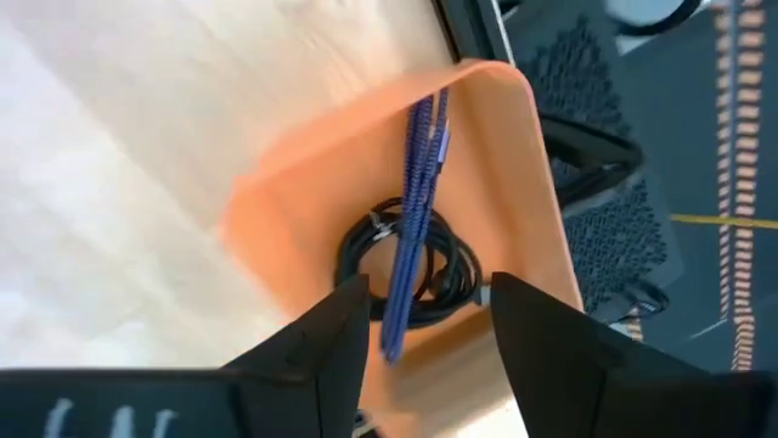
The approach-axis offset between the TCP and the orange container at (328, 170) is 0.09 m.
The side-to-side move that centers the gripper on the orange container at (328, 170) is 0.04 m to the left.
